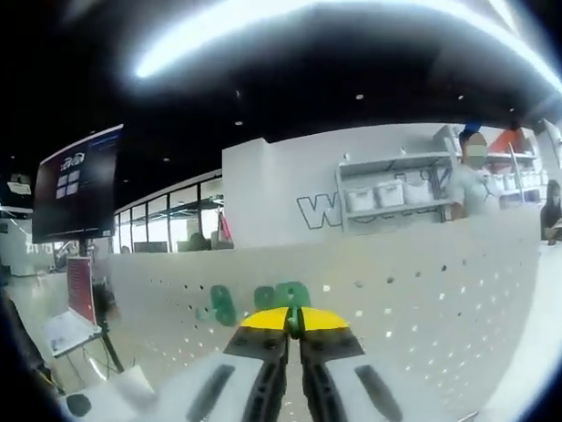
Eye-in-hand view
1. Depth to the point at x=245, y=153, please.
approx. 287.9 cm
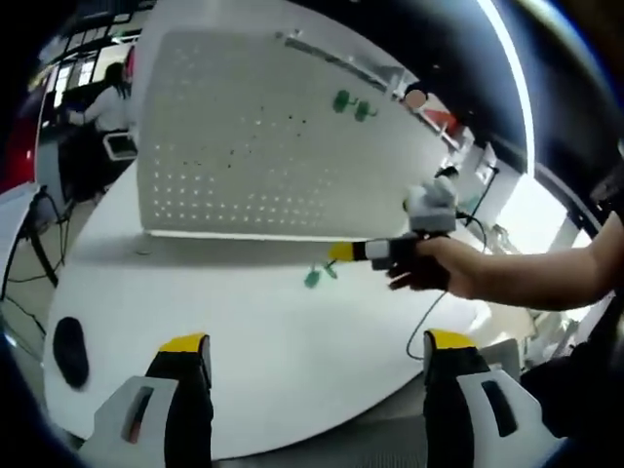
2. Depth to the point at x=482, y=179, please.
approx. 163.4 cm
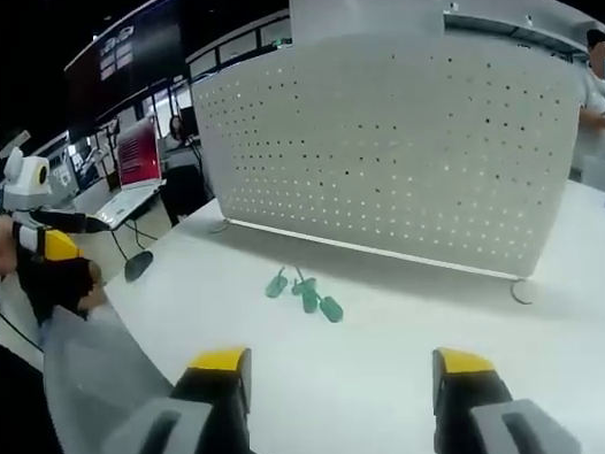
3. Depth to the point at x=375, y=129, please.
approx. 31.8 cm
